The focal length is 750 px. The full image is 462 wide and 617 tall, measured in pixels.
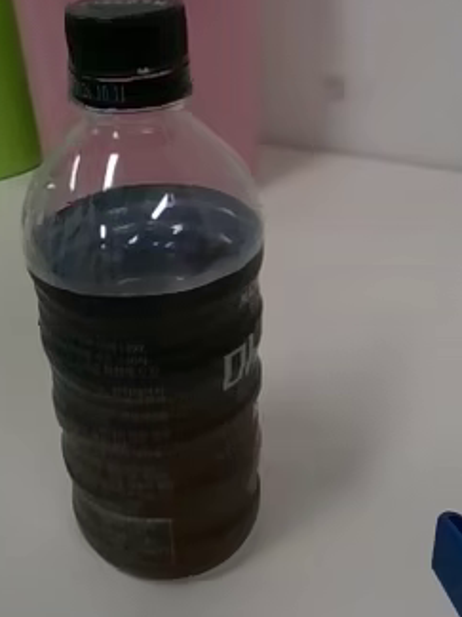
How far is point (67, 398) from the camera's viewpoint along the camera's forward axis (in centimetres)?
21.8

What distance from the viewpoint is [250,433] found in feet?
0.797

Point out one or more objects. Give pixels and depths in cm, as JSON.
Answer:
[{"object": "bottle", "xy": [147, 309], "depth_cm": 19.1}]

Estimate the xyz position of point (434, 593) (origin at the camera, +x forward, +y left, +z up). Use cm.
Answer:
(25.2, -6.7, -9.4)

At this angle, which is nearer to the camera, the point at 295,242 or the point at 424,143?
the point at 295,242

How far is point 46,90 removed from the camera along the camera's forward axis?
451 millimetres

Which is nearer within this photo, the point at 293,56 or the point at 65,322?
the point at 65,322

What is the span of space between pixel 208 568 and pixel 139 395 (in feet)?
0.273

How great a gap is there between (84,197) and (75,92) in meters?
0.026

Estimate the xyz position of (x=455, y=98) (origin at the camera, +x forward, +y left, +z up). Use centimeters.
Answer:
(51.5, -14.7, 13.9)

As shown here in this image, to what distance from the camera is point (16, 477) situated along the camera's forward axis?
29.6 cm

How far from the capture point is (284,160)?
0.560 m

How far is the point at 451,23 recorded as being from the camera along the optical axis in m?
0.493

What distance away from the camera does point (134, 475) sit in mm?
224

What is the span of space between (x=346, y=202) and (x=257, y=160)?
0.074 m

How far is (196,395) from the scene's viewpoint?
211 mm

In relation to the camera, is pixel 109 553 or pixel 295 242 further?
pixel 295 242
